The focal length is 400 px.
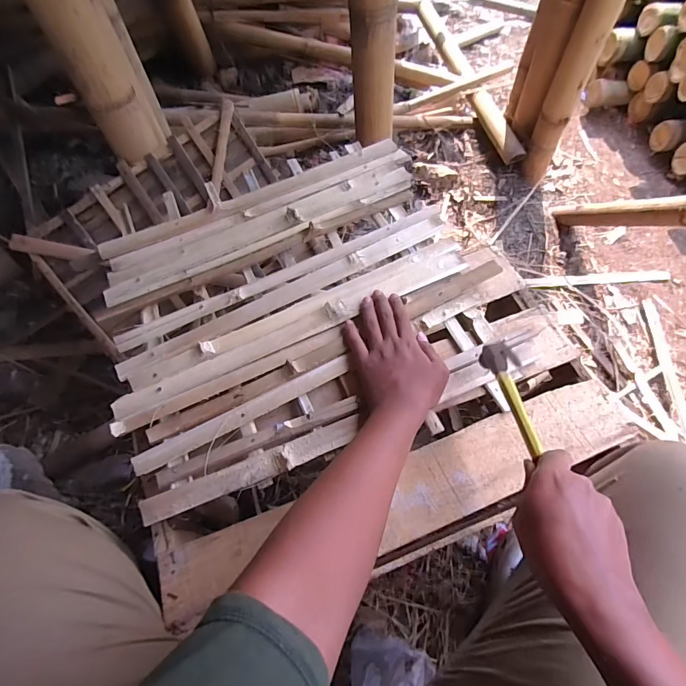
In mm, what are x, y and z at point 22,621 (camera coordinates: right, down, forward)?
(-238, 207, 298)

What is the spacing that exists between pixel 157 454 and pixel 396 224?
1.538ft

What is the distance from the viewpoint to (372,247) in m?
0.610

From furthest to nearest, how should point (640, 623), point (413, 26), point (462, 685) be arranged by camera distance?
point (413, 26), point (462, 685), point (640, 623)

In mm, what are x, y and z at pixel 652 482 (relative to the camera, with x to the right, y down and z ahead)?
(297, 134, 385)

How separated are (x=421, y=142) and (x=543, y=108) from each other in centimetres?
34.7

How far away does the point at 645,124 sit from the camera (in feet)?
4.382

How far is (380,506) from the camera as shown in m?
0.361

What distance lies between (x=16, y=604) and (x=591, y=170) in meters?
1.594

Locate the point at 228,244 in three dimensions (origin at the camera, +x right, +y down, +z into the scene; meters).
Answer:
(-0.179, -0.154, 0.627)

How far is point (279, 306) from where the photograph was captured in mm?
580

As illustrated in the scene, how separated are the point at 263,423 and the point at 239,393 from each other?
0.164ft

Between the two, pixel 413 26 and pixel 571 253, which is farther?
pixel 413 26

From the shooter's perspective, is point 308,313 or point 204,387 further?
point 308,313

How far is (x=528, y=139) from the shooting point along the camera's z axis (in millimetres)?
1129

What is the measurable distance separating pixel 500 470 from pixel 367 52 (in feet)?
2.921

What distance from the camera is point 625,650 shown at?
0.265m

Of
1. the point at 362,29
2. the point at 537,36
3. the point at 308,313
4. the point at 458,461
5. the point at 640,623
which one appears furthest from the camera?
the point at 537,36

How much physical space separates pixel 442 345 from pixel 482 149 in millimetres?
945

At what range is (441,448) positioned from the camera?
505 millimetres

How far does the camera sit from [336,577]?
0.938 feet

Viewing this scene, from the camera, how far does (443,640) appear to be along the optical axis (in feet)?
2.222

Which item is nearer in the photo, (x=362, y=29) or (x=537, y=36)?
(x=362, y=29)
